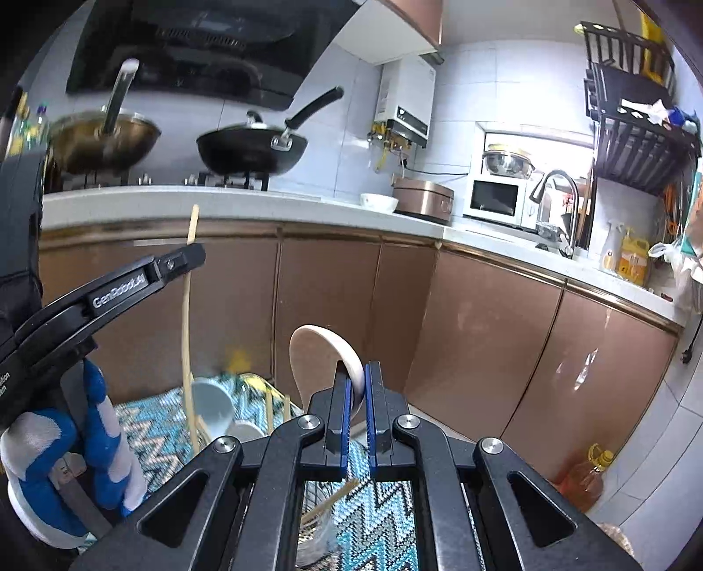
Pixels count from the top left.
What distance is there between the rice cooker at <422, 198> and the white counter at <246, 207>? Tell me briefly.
Straight line: 101.2 centimetres.
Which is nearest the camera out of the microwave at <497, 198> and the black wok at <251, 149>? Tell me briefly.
The black wok is closer.
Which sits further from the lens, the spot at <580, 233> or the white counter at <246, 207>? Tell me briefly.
That would be the spot at <580, 233>.
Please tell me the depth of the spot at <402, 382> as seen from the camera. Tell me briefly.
About 106.0 centimetres from the camera.
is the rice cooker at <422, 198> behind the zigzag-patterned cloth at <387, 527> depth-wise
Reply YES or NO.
YES
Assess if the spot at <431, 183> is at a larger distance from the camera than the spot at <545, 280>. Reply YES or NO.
YES
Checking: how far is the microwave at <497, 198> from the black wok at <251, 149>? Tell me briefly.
I get 117.4 centimetres.
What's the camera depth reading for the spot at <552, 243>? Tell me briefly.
Approximately 100.4 centimetres.
